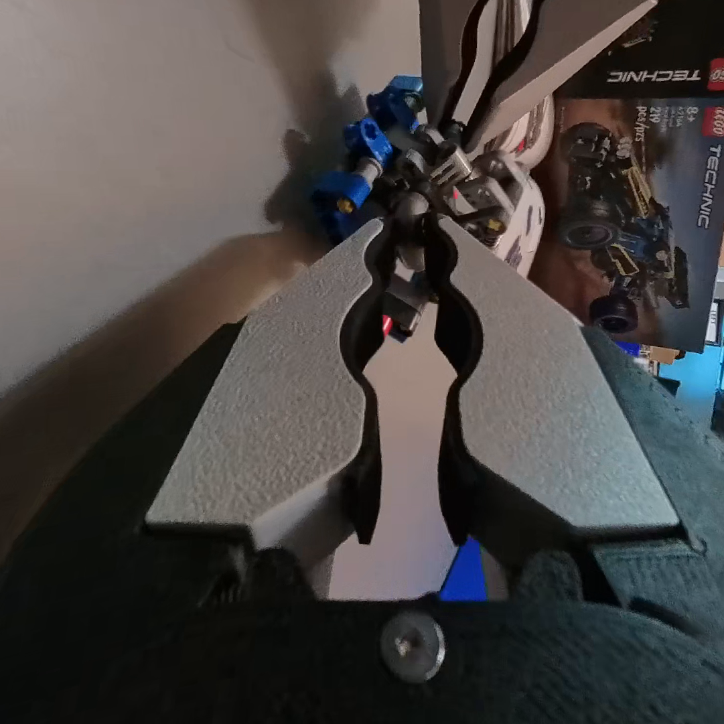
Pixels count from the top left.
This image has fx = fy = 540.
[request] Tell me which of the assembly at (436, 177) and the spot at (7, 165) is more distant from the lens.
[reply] assembly at (436, 177)
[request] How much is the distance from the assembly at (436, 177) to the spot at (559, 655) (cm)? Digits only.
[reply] 12.0
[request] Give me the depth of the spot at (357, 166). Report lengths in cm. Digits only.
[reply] 14.2
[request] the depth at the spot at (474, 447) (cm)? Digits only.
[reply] 7.5
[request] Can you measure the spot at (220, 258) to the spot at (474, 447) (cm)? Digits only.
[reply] 8.4
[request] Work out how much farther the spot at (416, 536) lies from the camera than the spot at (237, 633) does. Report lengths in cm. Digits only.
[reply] 25.2
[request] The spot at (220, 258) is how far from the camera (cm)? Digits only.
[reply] 13.2
